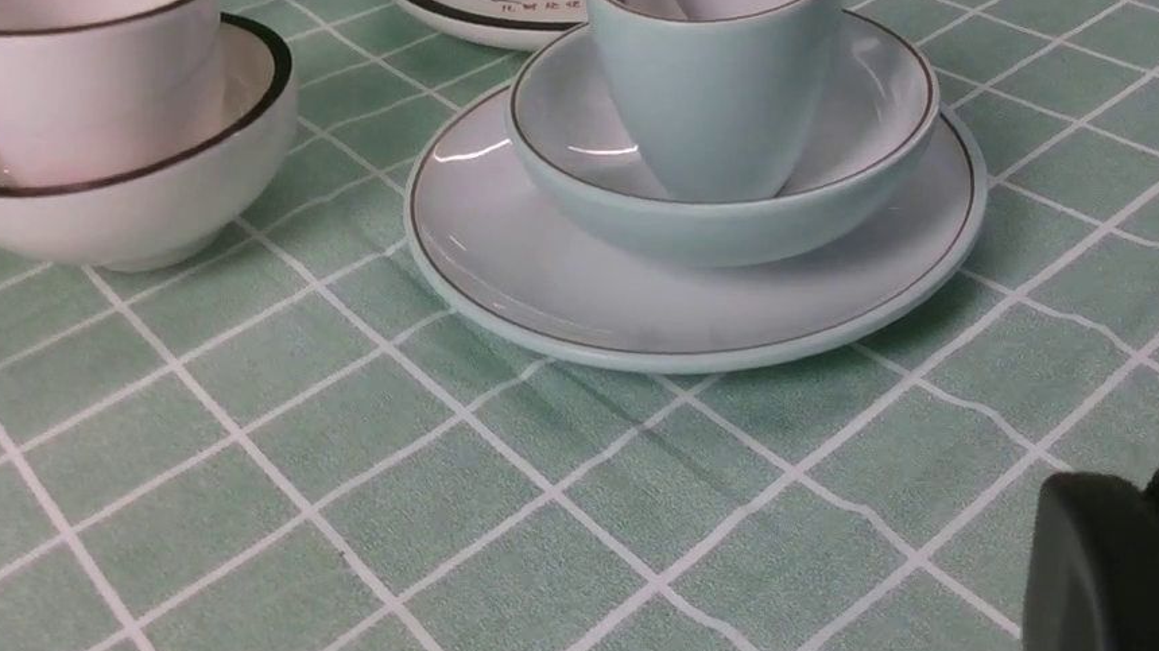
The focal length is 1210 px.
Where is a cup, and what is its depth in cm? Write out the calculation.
Location: (713, 76)
Opposite edges: (597, 51), (838, 51)
Span in the image = 838 - 597 = 241 px
Physical span ≈ 6.8 cm
Depth = focal length · physical span / span in the image = 1210 · 6.8 / 241 = 34.1 cm
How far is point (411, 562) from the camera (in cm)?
29.2
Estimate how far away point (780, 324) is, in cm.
34.0
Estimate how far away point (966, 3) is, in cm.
50.9
